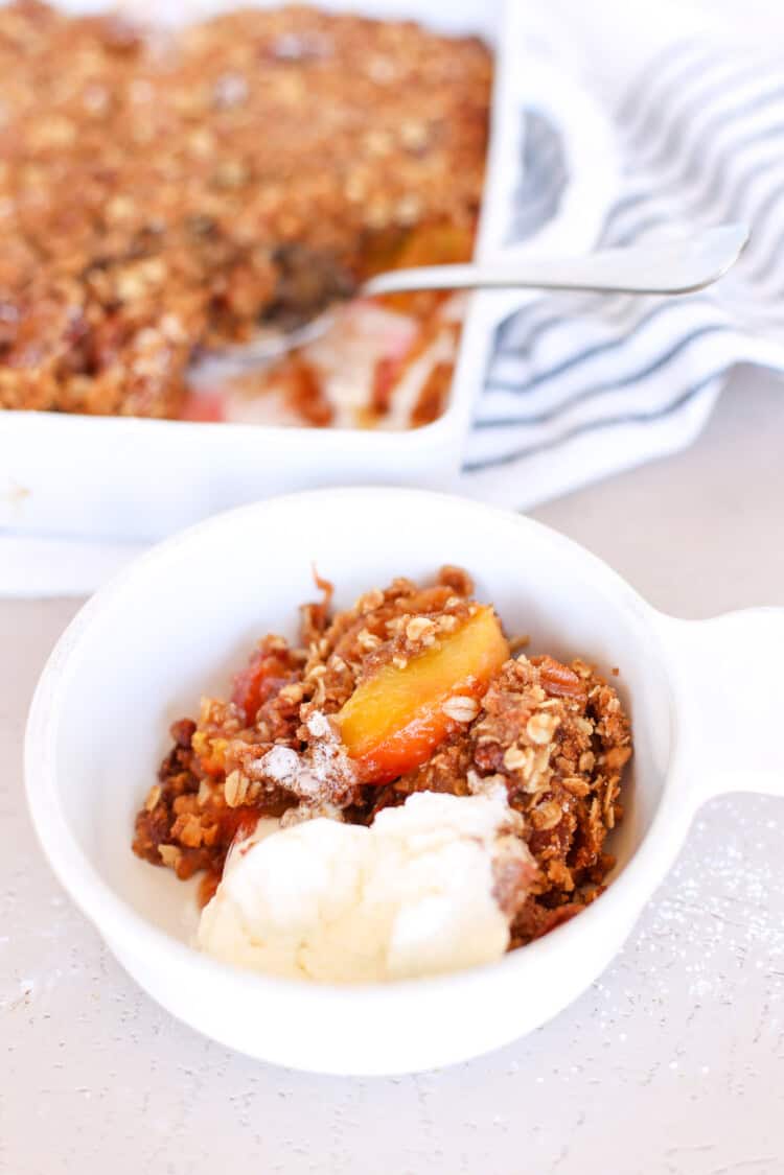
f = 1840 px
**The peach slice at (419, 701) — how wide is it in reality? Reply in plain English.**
In reality, the peach slice at (419, 701) is 19 mm wide.

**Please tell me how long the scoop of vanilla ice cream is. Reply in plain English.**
The longest visible dimension of the scoop of vanilla ice cream is 66 mm.

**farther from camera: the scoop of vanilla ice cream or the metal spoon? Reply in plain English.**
For the scoop of vanilla ice cream versus the metal spoon, the deeper object is the metal spoon.

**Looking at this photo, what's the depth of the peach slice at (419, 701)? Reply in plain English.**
The peach slice at (419, 701) lies at roughly 388 mm from the camera.

